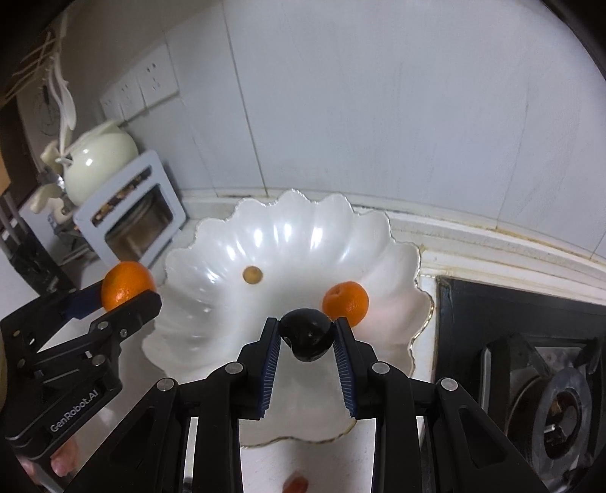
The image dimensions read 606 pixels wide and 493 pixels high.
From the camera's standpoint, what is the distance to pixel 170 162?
352 millimetres

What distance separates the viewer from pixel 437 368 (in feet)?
0.618

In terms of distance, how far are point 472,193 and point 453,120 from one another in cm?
9.5

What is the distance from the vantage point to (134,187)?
29.2cm

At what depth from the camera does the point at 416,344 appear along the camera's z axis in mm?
214

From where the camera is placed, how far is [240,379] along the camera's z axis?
73 millimetres

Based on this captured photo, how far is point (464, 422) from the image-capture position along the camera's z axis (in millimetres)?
48

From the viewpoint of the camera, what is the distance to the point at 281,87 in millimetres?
214

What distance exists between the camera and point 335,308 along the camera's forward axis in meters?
0.216

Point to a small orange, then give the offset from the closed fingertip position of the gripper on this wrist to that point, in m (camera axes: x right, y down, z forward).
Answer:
(345, 304), offset (0.035, 0.004, 0.082)

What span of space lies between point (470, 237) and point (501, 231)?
0.183 feet

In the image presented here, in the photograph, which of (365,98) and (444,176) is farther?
(444,176)

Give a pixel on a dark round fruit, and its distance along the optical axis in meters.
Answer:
[308,338], 0.108 meters

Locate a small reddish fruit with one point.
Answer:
[295, 484]

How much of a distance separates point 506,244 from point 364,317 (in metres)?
0.233

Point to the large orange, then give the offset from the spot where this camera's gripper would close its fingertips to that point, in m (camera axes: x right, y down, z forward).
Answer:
[126,284], offset (-0.114, -0.021, -0.014)

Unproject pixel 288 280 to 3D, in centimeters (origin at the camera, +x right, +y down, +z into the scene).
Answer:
(-2.2, 2.4, 28.4)

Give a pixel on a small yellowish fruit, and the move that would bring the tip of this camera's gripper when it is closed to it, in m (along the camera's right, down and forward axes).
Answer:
[253, 274], offset (-0.064, -0.020, 0.146)

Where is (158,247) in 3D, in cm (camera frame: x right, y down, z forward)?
(-26.5, -2.3, 35.8)

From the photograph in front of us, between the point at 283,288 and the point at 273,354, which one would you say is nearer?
the point at 273,354

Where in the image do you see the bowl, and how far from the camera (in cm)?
(288,215), 30.1 cm

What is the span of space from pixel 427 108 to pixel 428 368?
26.6 centimetres

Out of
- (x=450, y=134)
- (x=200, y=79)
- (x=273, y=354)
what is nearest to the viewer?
(x=273, y=354)
